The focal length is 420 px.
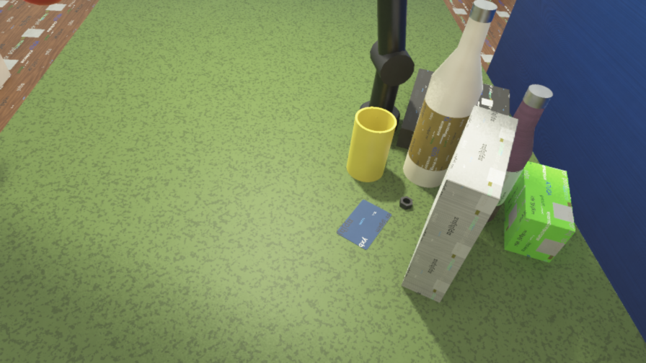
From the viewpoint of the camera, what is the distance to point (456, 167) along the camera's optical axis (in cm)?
45.1

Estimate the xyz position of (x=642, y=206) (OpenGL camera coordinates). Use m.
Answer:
(0.740, -0.058, -0.979)

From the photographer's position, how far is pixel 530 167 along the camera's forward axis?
2.195 feet

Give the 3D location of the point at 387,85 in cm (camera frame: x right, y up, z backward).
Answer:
(11.4, 17.0, -74.7)

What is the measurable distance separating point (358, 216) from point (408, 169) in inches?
5.26

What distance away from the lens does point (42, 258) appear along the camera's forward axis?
568mm

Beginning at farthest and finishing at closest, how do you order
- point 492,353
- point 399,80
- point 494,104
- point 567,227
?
point 494,104
point 399,80
point 567,227
point 492,353

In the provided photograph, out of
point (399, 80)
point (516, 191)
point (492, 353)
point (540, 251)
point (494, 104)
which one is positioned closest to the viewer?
point (492, 353)

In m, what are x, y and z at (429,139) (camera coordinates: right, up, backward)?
(0.166, 0.066, -0.662)

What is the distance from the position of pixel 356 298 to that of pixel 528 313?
0.776 feet

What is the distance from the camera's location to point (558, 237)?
600 mm

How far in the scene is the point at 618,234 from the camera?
41.26 inches

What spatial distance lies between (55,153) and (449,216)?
0.64m

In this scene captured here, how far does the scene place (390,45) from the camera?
2.268 feet

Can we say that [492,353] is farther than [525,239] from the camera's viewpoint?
No

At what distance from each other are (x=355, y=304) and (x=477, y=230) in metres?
0.20

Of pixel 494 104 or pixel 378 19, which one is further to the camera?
pixel 494 104

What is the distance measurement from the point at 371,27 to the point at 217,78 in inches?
18.50

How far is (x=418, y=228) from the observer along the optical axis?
0.66 meters

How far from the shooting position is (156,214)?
63.7cm

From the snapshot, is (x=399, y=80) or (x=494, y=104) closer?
(x=399, y=80)

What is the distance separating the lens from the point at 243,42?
1017 mm

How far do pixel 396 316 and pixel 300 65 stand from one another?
2.052 feet
